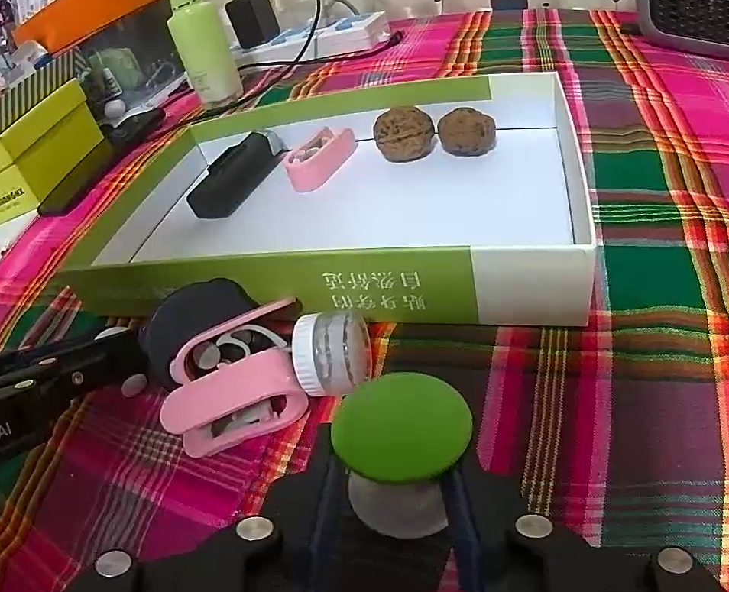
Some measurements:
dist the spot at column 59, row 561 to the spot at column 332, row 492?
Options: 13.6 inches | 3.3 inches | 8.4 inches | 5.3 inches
5.3 inches
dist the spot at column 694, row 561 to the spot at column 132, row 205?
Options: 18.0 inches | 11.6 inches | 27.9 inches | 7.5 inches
11.6 inches
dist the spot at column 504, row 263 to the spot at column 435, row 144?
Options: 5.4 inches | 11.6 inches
5.4 inches
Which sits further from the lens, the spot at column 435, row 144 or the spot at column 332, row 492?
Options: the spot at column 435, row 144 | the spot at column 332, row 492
the spot at column 435, row 144
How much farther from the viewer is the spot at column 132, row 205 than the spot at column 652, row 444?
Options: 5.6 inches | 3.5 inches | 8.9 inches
5.6 inches
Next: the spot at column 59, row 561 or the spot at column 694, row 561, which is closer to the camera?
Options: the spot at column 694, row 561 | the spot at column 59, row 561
the spot at column 694, row 561
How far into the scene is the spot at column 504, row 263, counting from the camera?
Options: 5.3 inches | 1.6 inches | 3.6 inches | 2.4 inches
5.3 inches
